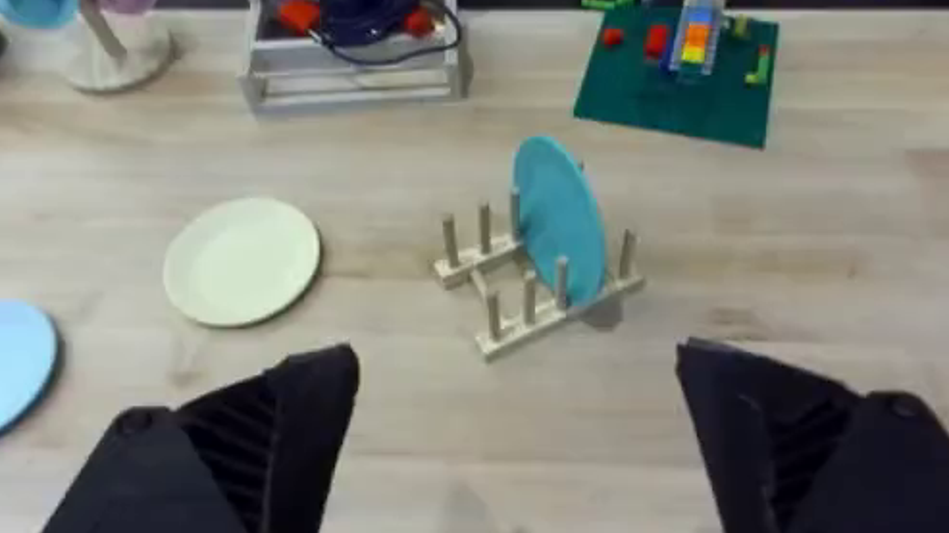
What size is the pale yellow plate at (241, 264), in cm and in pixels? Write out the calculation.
Real size: about 11.6 cm
Edges: (164, 262), (318, 262)
Size in pixels = 318 - 164 = 154 px
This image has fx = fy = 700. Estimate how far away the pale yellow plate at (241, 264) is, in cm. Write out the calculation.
Depth = focal length * real size / size in pixels = 700 * 11.6 / 154 = 52.7 cm
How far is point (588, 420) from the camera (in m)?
0.459
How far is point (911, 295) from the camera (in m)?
0.501
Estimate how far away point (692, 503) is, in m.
0.430
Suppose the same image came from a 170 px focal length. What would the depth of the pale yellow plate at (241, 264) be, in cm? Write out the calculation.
Depth = focal length * real size / size in pixels = 170 * 11.6 / 154 = 12.8 cm
